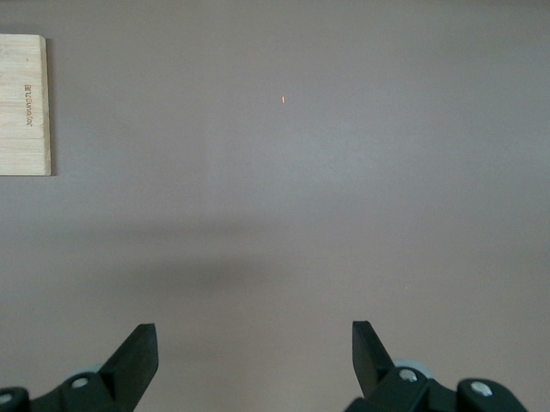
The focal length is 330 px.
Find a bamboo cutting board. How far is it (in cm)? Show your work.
Location: (23, 77)
Opposite edges: (25, 35), (25, 174)
Apparent size = 174 - 35 = 139 px
Actual size ≈ 23.8 cm
Depth = focal length · actual size / apparent size = 330 · 23.8 / 139 = 56.5 cm
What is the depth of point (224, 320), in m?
0.619
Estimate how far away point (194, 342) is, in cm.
62.1
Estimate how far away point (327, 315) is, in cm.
62.2
